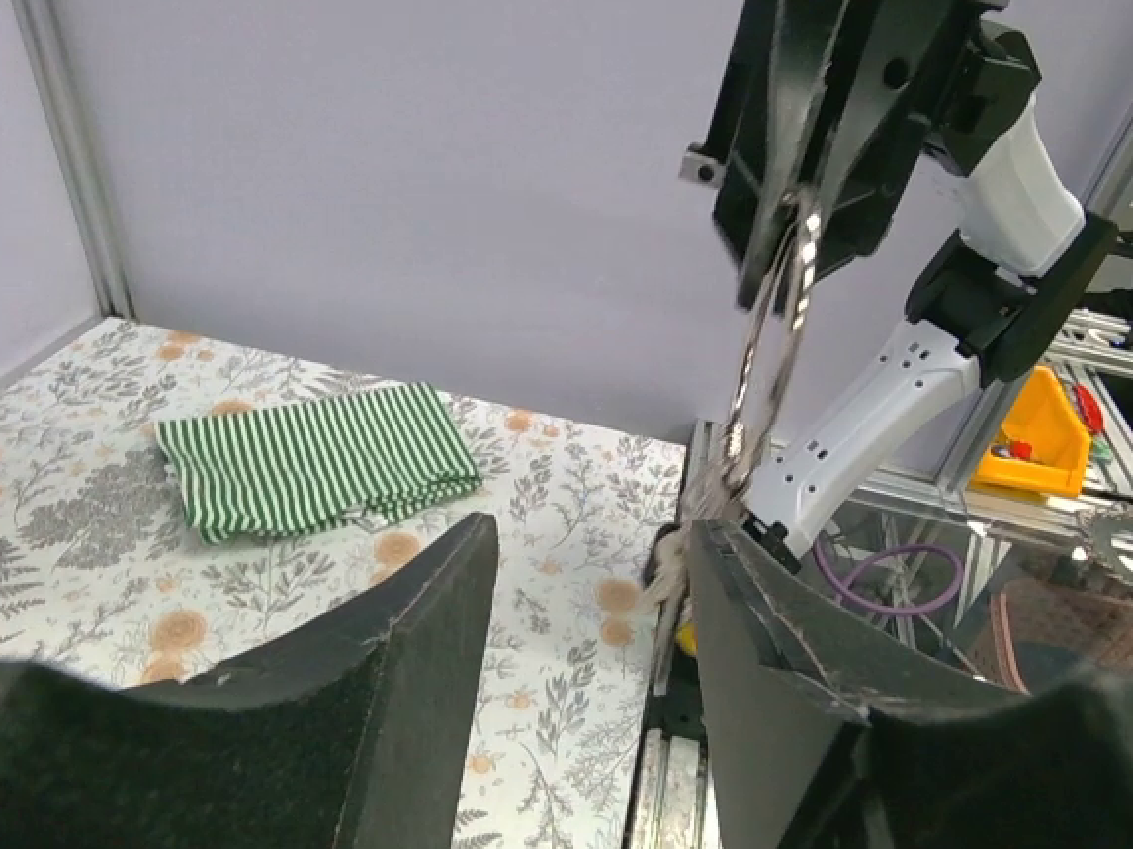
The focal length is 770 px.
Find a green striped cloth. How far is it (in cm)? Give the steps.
Location: (341, 460)
Endpoints: (181, 486), (464, 443)
Apparent size = √((464 - 181)² + (486 - 443)²) = 286 px
Physical size ≈ 26.0 cm
Distance = focal length × physical size / apparent size = 770 × 26.0 / 286 = 70.0 cm
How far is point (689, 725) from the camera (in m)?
0.59
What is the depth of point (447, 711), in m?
0.11
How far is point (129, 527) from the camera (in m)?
0.67
